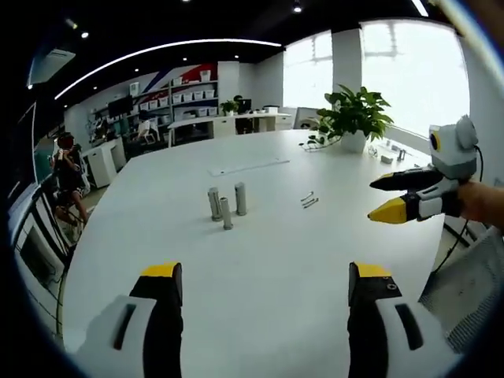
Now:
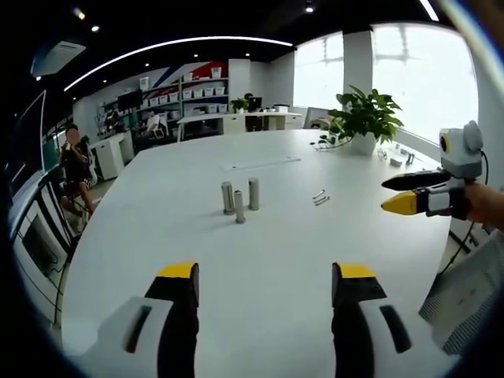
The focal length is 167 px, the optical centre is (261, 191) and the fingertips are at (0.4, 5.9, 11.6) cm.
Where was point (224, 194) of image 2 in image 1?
[211, 201]
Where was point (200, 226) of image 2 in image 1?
[189, 233]
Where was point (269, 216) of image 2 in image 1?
[258, 220]
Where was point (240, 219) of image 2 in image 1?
[227, 225]
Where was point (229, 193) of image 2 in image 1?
[216, 200]
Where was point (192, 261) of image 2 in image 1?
[176, 261]
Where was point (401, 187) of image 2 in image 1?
[391, 187]
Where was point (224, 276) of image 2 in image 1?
[212, 282]
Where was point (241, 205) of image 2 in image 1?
[227, 211]
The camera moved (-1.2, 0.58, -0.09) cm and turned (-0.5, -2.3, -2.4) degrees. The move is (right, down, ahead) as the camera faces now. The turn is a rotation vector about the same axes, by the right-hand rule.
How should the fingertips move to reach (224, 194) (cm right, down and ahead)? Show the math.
Match in image 1: (211, 201)
Lens distortion: small
Without the rotation = (211, 201) rotated by (0.5, 2.3, 2.4) degrees = (218, 197)
Shift in x = 218 - 224 = -6 px, too small to triangulate
Depth by eye ≈ 31.1 cm
Right of the camera ≈ -7.1 cm
Down from the camera ≈ 0.6 cm
Offset = (right, down, depth) - fingertips = (-7.1, 0.6, 31.1) - (0.4, 5.9, 11.6) = (-7.5, -5.3, 19.5) cm
Would closing now pinch that exact spot? no
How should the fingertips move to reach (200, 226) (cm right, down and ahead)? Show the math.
Match in image 1: (189, 233)
Lens distortion: small
Without the rotation = (189, 233) rotated by (0.5, 2.3, 2.4) degrees = (195, 228)
Shift in x = 195 - 200 = -5 px, too small to triangulate
Depth by eye ≈ 29.5 cm
Right of the camera ≈ -11.5 cm
Down from the camera ≈ 6.6 cm
Offset = (right, down, depth) - fingertips = (-11.5, 6.6, 29.5) - (0.4, 5.9, 11.6) = (-11.9, 0.7, 17.9) cm
Would closing now pinch that exact spot? no
